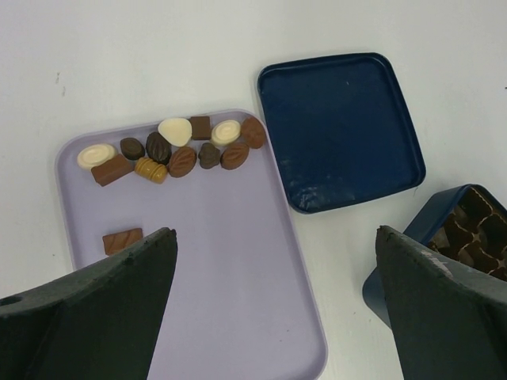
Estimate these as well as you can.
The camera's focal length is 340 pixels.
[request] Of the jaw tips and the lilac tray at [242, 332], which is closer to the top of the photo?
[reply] The jaw tips are nearer the top of the photo than the lilac tray at [242, 332].
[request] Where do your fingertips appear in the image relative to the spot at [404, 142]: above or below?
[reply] In the image, the fingertips are below the spot at [404, 142].
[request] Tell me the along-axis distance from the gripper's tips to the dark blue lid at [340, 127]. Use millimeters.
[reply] Roughly 252 mm.
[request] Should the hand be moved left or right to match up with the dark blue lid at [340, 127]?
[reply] Right, no doubt.
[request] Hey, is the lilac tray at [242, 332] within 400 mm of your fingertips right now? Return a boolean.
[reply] true
